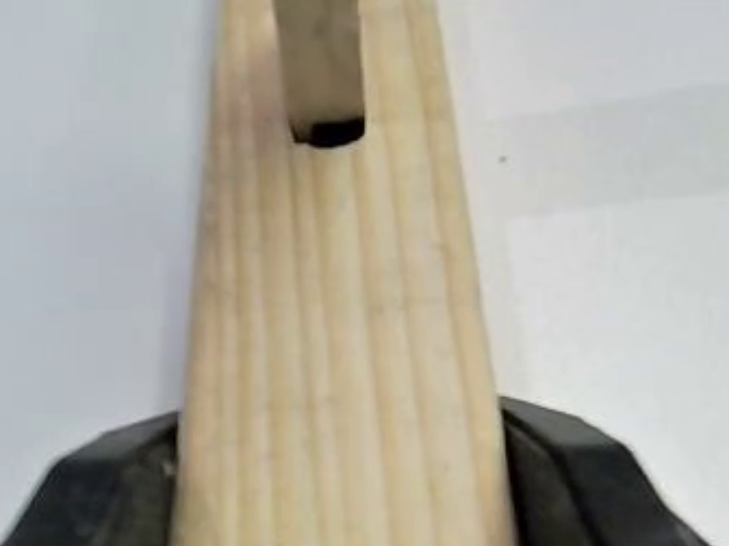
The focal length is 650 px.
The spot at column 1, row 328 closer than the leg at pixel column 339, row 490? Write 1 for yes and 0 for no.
0
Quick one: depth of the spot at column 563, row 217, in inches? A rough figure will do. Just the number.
5
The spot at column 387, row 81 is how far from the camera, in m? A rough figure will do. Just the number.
0.12
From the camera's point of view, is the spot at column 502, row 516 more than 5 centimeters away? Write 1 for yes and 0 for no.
1
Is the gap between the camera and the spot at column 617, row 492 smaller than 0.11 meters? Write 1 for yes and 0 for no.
1
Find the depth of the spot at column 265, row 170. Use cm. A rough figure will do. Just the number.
11
